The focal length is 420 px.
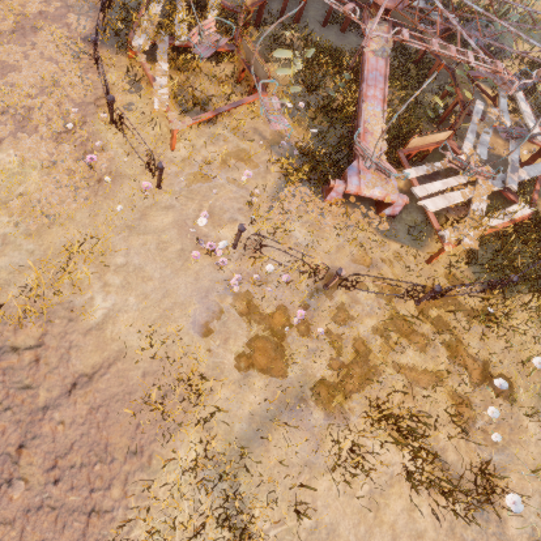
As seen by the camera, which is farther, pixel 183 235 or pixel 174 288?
pixel 183 235

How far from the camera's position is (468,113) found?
11.6 meters

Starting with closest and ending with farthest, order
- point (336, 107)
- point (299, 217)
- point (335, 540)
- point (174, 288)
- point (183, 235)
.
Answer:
point (335, 540) → point (174, 288) → point (183, 235) → point (299, 217) → point (336, 107)

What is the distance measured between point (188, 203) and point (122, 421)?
4071 mm

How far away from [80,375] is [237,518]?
3066mm

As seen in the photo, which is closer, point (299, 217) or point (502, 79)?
point (502, 79)

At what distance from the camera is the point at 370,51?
9869mm

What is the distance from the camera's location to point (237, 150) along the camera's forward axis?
9390 mm

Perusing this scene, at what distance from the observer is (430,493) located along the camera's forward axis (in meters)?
7.49

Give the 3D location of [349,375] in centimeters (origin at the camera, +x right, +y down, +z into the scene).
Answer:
(137, 178, 777)

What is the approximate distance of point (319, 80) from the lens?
35.4ft

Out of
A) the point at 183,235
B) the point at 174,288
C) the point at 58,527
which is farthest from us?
the point at 183,235

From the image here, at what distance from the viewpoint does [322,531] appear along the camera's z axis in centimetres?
660

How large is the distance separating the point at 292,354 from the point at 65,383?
3644 millimetres

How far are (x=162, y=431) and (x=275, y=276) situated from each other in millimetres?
3270

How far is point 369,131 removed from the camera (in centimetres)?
954

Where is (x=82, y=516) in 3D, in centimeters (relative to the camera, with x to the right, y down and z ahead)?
(-255, 326, 606)

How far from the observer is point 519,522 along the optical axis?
24.9 feet

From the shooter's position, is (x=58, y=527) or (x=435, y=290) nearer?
(x=58, y=527)

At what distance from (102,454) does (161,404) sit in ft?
3.41

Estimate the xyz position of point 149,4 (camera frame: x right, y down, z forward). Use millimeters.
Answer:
(-3055, -6721, 9572)

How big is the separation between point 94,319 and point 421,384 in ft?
19.3

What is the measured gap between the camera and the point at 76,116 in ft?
27.7
